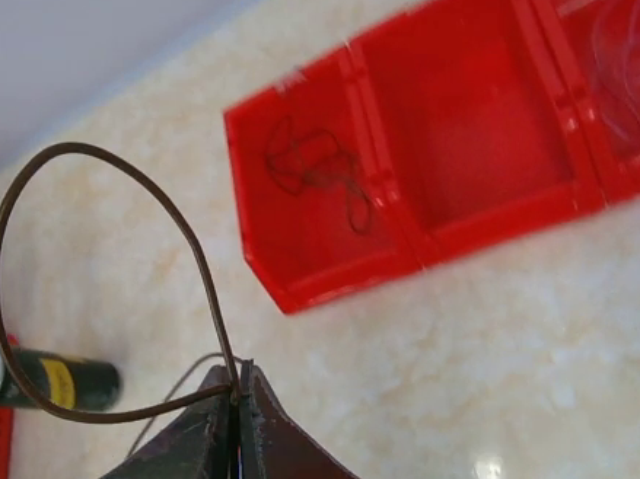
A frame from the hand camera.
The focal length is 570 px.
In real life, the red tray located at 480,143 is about 17.7 centimetres long.
